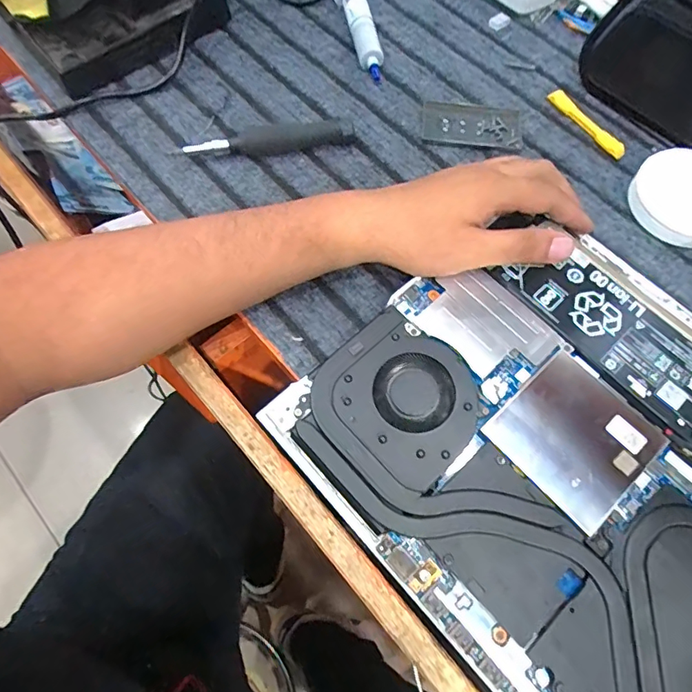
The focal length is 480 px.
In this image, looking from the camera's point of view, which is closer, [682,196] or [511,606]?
[511,606]

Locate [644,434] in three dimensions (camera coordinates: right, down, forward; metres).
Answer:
(0.172, 0.051, 0.276)

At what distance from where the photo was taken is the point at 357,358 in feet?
0.963

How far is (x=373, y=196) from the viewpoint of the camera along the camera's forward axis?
0.302m

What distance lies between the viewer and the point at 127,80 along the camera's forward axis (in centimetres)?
40.7

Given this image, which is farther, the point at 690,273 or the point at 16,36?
the point at 16,36

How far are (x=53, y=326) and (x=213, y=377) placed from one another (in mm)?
96

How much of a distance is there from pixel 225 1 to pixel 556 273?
1.231ft

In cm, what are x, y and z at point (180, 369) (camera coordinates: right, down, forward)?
(-11.0, 1.5, 31.8)

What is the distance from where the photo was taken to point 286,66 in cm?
41.1

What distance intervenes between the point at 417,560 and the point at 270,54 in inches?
16.43

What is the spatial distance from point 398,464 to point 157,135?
0.329 metres

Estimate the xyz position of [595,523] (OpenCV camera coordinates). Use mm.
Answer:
(135, 96, 259)

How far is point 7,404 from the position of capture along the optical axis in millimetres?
282

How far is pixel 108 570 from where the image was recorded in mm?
450

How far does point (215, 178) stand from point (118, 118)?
0.344 ft

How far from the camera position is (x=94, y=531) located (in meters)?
0.482

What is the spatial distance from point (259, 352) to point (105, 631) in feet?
1.011

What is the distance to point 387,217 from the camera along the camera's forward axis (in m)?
0.294

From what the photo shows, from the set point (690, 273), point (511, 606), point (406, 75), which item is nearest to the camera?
point (511, 606)

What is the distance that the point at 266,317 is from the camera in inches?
12.90

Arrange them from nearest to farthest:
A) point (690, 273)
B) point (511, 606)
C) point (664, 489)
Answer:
point (511, 606), point (664, 489), point (690, 273)

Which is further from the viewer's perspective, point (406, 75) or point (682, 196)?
point (406, 75)
